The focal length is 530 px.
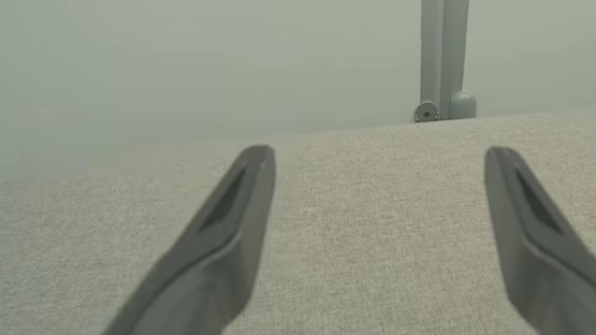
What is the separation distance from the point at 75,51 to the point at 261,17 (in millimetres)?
242

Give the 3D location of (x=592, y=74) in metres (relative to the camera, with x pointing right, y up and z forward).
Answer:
(0.460, 0.145, 0.761)

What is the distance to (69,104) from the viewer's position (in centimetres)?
74.5

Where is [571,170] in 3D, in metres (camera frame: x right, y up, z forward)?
(0.195, -0.002, 0.353)

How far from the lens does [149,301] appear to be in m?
0.074

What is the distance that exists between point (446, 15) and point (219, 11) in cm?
30.7

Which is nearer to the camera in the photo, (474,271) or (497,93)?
(474,271)

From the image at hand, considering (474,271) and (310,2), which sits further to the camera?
(310,2)

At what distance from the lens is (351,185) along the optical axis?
0.369 m

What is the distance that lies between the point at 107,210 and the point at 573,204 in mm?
309

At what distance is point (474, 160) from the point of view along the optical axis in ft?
1.252

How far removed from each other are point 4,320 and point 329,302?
0.567 feet

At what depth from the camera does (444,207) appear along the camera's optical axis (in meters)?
0.333

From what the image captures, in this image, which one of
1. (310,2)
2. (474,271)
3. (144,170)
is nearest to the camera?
(474,271)

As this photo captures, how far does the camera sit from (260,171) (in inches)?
3.90

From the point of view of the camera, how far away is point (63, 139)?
0.772 m

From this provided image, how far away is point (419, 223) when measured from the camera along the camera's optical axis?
0.323 meters

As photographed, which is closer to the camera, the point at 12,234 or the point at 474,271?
the point at 474,271

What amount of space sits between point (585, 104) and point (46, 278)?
2.551 feet

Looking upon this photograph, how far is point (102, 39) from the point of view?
0.699 metres

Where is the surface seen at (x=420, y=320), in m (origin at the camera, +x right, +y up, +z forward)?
(0.062, -0.076, 0.261)

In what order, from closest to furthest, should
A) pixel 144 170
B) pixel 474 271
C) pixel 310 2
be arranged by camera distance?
pixel 474 271 < pixel 144 170 < pixel 310 2

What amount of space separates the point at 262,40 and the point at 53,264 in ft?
1.463
